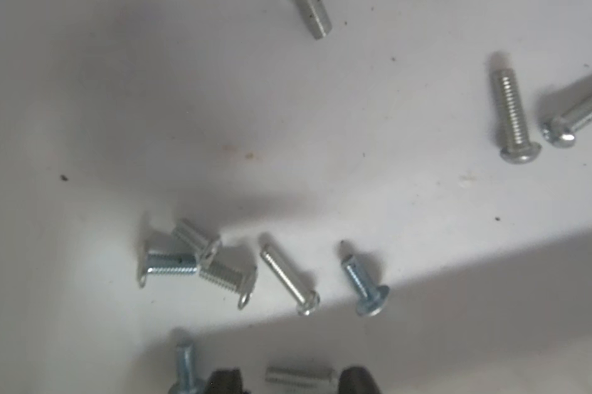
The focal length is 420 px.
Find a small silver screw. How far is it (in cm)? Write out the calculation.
Pixel: (521, 151)
Edge pixels: (511, 70), (522, 163)
Size in pixels = √((522 − 511)² + (163 − 70)²) = 94 px
True size ≈ 2.2 cm
Distance from the camera = focal length × true size ÷ size in pixels = 420 × 2.2 ÷ 94 = 9.8 cm
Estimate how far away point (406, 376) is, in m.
0.127
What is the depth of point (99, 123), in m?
0.103
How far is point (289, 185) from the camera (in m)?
0.110
